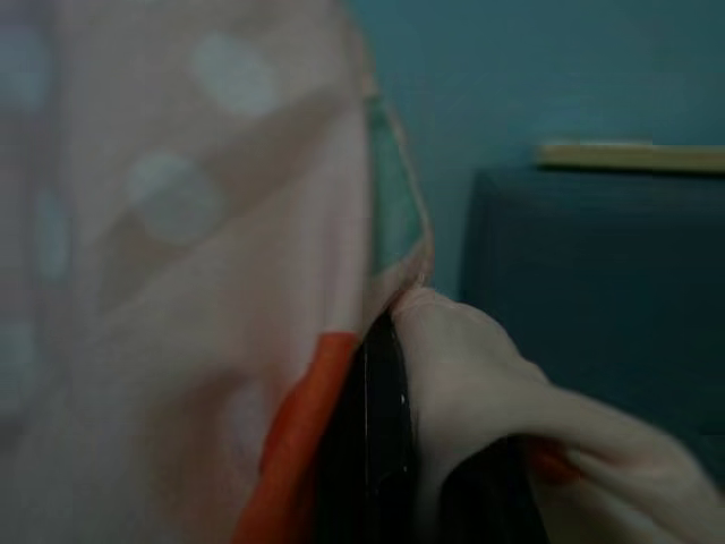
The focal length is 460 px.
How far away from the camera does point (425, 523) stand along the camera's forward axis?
0.06m

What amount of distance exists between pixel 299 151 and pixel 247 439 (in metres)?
0.05

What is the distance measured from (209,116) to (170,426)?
5.5 centimetres

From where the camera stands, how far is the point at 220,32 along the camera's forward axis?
8.8cm

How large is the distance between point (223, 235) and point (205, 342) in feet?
0.06

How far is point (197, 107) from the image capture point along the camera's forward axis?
86 millimetres

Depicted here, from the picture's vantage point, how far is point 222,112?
0.280 feet

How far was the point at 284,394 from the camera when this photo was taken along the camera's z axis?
0.07 meters

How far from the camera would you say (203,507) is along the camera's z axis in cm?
6.9

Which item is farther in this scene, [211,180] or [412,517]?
[211,180]

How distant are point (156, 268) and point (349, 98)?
0.154ft

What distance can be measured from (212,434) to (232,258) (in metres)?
0.03

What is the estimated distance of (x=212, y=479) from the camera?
0.228 feet

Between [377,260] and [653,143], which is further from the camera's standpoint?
[653,143]

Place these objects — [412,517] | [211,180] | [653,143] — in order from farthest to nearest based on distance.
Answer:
[653,143]
[211,180]
[412,517]

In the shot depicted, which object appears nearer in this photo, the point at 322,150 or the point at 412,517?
the point at 412,517

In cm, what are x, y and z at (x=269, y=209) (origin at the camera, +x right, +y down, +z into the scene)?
(-1.7, -1.0, 8.4)

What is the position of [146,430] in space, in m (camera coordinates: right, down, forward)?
(-0.033, 0.025, 0.069)

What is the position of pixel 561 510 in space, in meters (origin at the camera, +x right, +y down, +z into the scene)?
(0.030, 0.038, 0.070)

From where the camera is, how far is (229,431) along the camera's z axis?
0.07 m

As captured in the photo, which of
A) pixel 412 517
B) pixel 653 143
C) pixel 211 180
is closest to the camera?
pixel 412 517

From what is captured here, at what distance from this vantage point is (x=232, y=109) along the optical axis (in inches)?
3.36

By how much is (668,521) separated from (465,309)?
0.139 feet
